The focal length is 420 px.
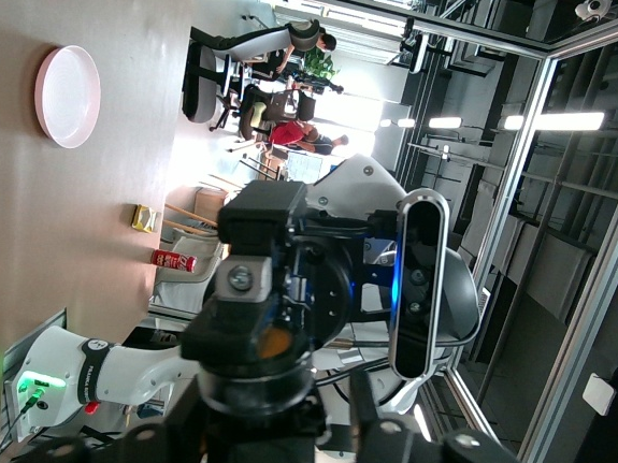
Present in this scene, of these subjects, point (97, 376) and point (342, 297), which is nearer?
point (342, 297)

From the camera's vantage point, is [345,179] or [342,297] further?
[345,179]

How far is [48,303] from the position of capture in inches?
33.84

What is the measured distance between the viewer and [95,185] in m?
0.954

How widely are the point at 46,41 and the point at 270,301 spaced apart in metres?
0.773

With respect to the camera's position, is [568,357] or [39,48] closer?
[39,48]

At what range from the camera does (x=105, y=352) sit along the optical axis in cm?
85.4

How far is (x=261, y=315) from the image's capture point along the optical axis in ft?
0.427

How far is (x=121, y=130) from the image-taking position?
1.028 meters

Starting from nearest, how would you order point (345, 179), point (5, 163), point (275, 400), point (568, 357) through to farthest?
point (275, 400), point (345, 179), point (5, 163), point (568, 357)

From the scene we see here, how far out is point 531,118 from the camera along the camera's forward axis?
137.5 centimetres

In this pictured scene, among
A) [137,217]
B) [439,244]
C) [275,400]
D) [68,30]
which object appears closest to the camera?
[275,400]

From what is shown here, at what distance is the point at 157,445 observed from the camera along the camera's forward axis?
0.358 ft

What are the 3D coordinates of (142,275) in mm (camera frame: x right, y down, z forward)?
(-563, 149, 1403)

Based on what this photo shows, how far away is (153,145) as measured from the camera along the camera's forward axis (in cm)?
126.6

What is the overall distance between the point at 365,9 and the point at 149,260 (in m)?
1.088

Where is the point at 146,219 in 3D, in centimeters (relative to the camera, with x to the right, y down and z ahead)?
(-49.7, -3.6, 127.5)

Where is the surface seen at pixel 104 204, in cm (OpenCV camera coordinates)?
(-50.3, -6.6, 102.3)

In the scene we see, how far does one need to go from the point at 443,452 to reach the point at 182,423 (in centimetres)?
7.4

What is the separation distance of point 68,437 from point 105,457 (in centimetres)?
1.3

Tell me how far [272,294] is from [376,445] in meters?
0.057

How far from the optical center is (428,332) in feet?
0.820

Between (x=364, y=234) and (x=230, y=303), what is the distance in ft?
0.441
